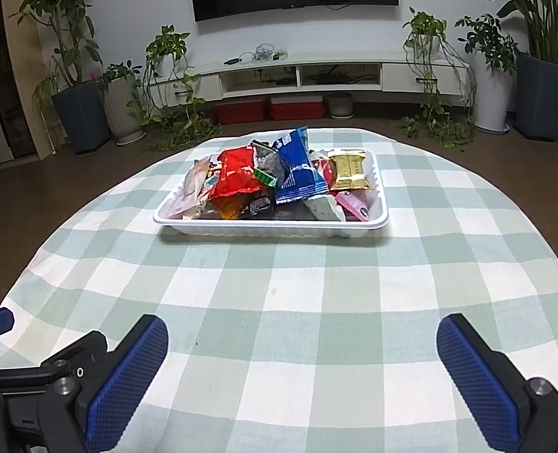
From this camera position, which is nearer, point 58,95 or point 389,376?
point 389,376

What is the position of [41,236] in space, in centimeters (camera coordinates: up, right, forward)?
(-5.5, -125.2, 138.5)

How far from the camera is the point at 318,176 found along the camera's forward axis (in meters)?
0.36

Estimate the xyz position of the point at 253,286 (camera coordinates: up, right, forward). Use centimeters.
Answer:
(-5.8, -2.6, 31.5)

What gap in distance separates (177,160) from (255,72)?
1686mm

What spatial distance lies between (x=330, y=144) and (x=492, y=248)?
1.137 feet

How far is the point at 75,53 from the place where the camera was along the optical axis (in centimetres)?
181.6

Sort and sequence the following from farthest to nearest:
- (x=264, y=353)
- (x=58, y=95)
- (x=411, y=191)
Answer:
(x=58, y=95) > (x=411, y=191) > (x=264, y=353)

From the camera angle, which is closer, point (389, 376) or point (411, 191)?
point (389, 376)

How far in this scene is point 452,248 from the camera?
31.9 cm

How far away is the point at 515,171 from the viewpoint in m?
1.29

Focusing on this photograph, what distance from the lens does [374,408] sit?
20.0 cm

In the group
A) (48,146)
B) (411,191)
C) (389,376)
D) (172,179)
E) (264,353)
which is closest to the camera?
(389,376)

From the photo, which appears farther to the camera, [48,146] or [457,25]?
[48,146]

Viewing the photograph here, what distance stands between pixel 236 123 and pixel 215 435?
210.8cm

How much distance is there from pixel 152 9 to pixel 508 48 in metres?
2.32

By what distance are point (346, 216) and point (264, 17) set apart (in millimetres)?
1998

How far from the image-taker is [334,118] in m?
1.97

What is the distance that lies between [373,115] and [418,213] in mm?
1778

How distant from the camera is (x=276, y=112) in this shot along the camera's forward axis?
203.6cm

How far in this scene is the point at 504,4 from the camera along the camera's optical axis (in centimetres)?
135.9

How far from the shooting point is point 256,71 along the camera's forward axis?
6.582ft

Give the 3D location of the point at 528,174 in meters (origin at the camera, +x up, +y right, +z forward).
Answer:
(0.254, 1.227, 1.250)
